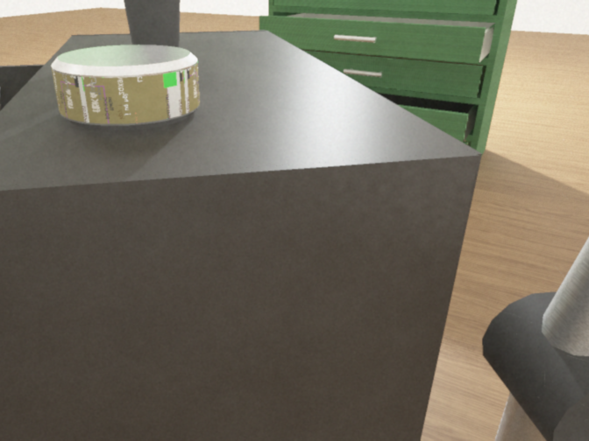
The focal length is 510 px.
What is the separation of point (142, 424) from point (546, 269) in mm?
884

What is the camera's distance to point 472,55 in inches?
45.90

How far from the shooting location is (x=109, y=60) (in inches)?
10.88

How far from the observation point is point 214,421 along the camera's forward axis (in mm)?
291

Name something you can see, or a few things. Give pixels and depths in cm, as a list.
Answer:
- can (126, 86): 26.4 cm

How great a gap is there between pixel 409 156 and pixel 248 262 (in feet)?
0.308

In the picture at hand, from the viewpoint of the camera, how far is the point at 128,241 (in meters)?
0.226

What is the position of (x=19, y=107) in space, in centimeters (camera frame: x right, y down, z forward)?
(-17.9, -7.4, 31.7)

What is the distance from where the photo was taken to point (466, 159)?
0.254m

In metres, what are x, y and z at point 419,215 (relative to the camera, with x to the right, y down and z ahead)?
(0.063, -0.002, 0.262)

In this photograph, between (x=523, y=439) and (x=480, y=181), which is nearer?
(x=523, y=439)

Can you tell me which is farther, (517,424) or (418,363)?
(517,424)

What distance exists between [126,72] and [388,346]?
21.1 centimetres

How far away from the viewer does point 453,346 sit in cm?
77.0

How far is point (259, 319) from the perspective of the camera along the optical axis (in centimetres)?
26.6

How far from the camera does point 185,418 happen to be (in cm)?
28.4

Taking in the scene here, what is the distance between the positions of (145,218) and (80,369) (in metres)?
0.092

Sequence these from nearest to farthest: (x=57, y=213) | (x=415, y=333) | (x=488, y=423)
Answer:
(x=57, y=213)
(x=415, y=333)
(x=488, y=423)
